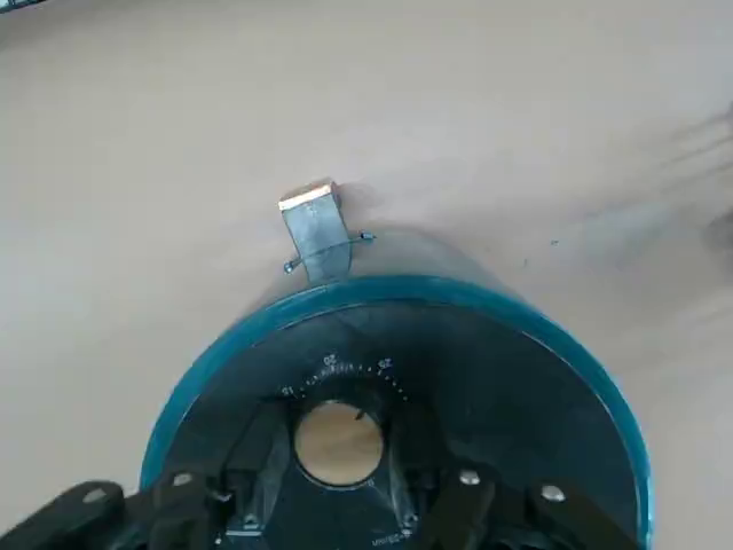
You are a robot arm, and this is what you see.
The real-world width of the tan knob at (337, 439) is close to 3.0 centimeters.
